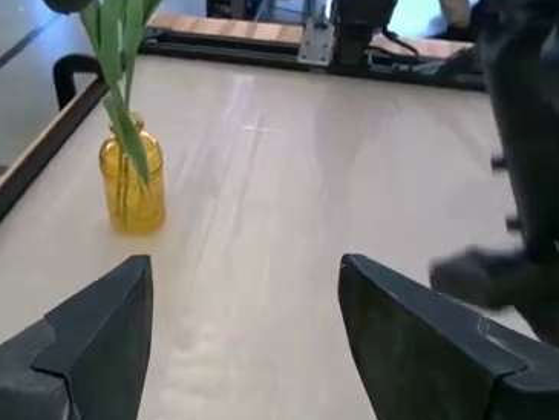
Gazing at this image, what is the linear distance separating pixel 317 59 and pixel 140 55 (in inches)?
11.99

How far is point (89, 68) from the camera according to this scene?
0.731 m

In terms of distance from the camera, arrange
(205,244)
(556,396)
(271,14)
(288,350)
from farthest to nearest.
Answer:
(271,14) → (205,244) → (288,350) → (556,396)

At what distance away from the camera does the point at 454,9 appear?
238.9 cm

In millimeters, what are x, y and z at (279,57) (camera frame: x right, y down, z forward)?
(-3, -256, 833)

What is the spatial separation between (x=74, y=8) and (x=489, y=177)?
547 millimetres

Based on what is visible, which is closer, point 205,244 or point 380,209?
point 205,244

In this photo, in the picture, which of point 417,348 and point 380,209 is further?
point 380,209

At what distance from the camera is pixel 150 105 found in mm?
716

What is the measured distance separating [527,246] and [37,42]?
2.804 meters

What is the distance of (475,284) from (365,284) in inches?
8.61

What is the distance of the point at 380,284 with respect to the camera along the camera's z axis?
92 mm

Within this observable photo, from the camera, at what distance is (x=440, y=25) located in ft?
8.396

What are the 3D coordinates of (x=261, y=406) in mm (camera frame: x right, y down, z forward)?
(-16, 158, 405)

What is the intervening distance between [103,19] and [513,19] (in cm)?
26.9

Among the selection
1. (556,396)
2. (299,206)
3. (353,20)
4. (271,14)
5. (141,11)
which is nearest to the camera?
(556,396)

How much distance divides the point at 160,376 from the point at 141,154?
194mm

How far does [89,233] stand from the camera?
516 millimetres

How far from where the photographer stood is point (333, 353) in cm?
45.0

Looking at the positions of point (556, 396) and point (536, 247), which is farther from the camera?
point (536, 247)

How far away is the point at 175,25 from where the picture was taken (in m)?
0.893

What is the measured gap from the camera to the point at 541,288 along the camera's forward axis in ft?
0.964

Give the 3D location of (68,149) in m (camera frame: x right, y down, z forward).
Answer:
(-0.278, -0.079, 0.617)
